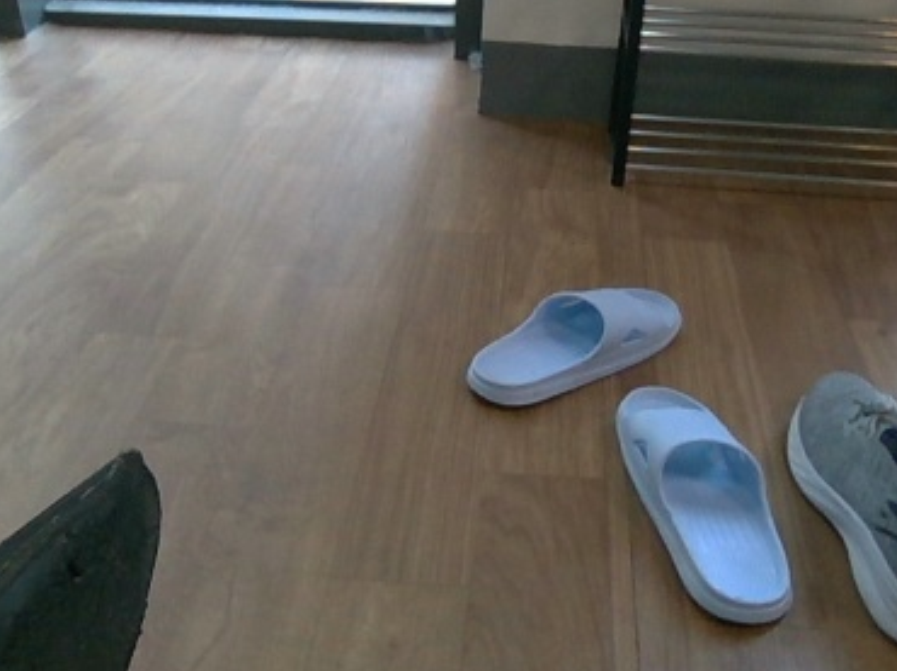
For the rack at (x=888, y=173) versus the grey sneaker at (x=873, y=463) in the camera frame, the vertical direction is up.
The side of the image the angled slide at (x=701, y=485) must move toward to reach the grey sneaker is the right.
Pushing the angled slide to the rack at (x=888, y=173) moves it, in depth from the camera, farther
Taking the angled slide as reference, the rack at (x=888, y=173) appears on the right side in the photo.
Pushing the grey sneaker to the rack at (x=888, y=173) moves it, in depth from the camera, farther
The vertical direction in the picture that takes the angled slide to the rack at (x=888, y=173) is up.
